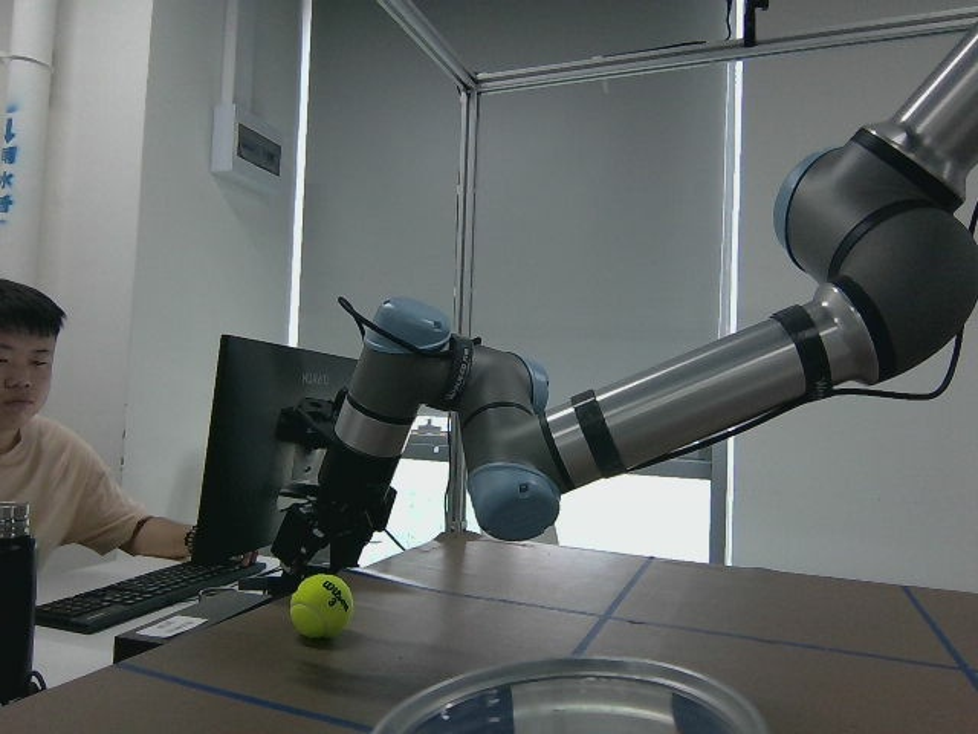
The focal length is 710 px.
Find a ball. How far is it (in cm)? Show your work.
Location: (323, 604)
Edge pixels: (289, 606), (353, 606)
Apparent size = 353 - 289 = 64 px
Actual size ~ 6.9 cm
Depth = focal length * actual size / apparent size = 710 * 6.9 / 64 = 76.5 cm
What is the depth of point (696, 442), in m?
0.586
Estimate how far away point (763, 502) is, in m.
2.282
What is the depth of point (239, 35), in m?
2.519
